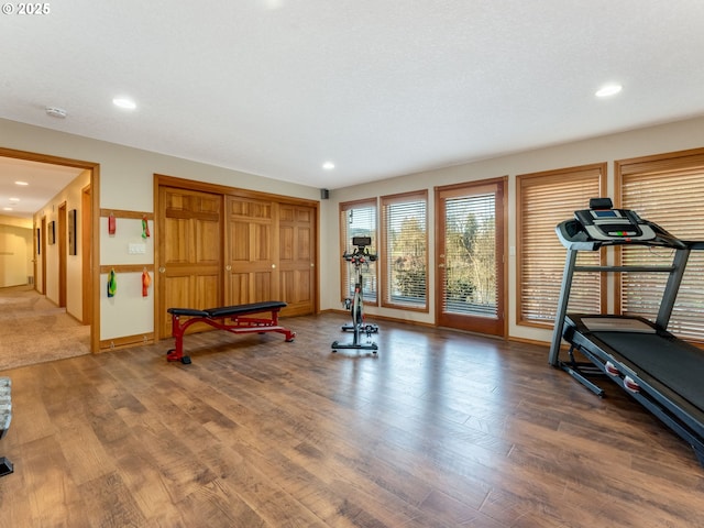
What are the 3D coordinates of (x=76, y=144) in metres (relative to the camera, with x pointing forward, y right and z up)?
(3.69, -3.16, 1.37)

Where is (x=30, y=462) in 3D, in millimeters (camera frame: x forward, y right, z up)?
(1830, -1831, -1130)

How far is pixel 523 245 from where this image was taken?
432 cm

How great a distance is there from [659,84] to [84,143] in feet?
18.8

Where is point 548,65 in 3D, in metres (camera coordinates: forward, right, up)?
(2.34, 1.43, 1.45)

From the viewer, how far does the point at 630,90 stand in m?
2.71

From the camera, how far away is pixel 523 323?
4.31 metres

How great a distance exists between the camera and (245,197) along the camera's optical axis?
5449mm

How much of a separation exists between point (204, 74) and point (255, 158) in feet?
7.18

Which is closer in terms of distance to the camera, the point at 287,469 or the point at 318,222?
the point at 287,469

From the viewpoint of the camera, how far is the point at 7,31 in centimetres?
199

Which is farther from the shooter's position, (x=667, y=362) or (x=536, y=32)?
(x=667, y=362)

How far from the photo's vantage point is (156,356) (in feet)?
12.2

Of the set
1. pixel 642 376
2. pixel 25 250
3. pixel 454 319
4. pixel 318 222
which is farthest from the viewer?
pixel 25 250

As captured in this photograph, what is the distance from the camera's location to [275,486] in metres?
1.63

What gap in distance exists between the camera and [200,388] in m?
2.84

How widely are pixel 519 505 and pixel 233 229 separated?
4993 millimetres

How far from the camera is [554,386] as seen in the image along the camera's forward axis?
285cm

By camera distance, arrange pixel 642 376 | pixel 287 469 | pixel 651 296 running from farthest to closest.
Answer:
pixel 651 296, pixel 642 376, pixel 287 469

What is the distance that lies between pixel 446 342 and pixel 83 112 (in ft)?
15.6

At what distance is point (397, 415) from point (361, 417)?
0.88 ft

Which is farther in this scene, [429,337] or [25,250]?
[25,250]

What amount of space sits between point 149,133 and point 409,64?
3.04 metres
